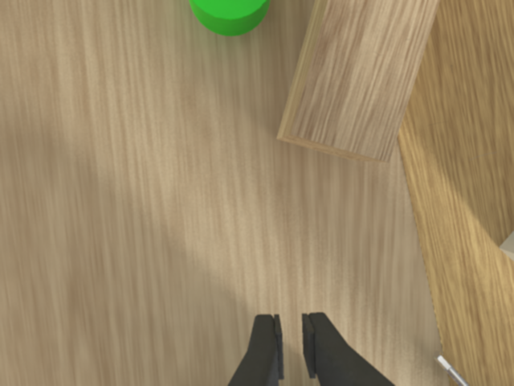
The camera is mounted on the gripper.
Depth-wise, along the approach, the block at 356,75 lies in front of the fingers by 1.8 centimeters.
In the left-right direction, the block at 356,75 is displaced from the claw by 2.8 centimeters to the right.
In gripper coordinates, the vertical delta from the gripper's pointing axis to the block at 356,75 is 9.7 centimeters up.
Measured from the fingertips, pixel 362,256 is 9.5 centimeters away.
